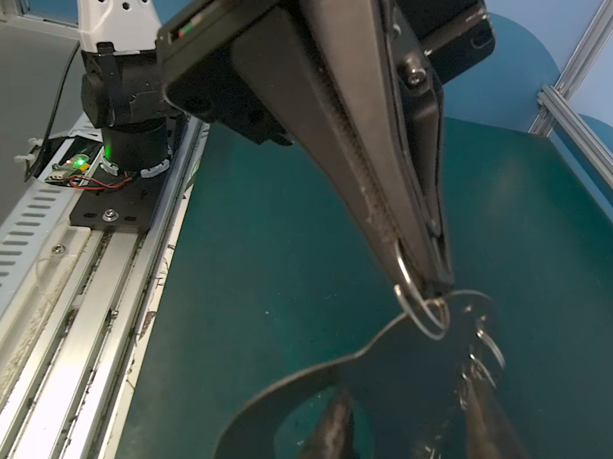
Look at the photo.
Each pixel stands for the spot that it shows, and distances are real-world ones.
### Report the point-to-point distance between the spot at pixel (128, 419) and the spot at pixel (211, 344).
7.4 centimetres

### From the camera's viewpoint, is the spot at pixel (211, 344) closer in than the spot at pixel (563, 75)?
yes

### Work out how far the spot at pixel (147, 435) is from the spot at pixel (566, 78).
91.2 centimetres

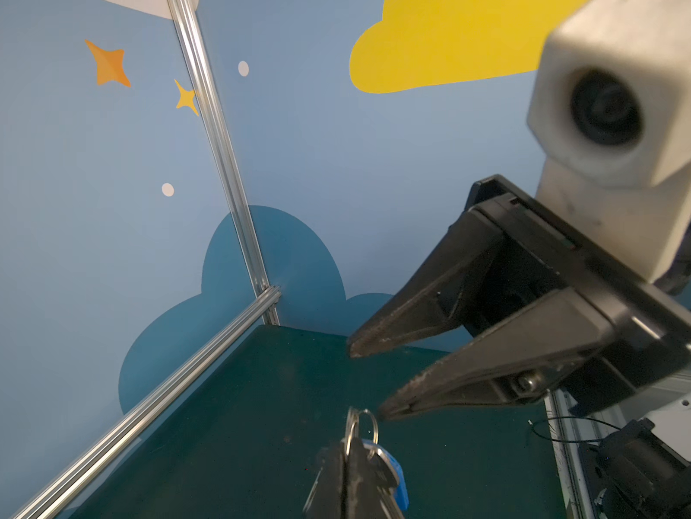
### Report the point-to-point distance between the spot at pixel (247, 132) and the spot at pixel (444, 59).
40.7 centimetres

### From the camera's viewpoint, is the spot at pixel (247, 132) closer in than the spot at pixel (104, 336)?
no

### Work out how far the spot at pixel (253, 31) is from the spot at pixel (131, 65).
22.0 centimetres

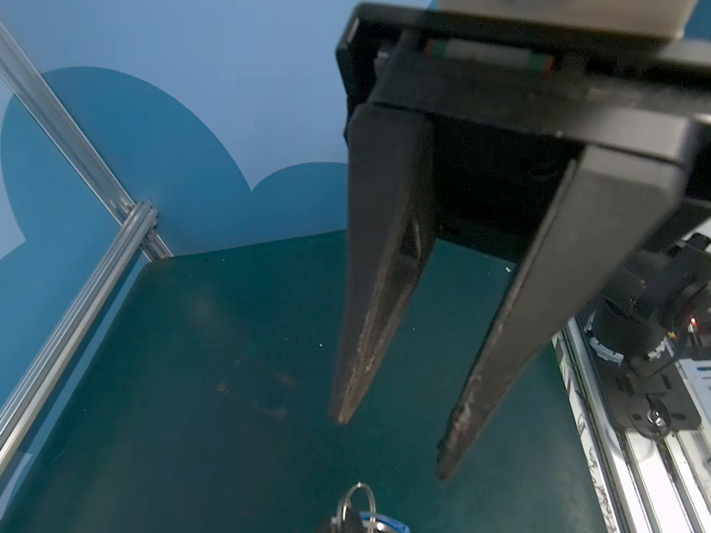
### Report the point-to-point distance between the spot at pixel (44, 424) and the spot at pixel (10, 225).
26.5 centimetres

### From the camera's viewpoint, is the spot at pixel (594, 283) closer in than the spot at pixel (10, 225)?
yes

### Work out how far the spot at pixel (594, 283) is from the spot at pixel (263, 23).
53.7 centimetres

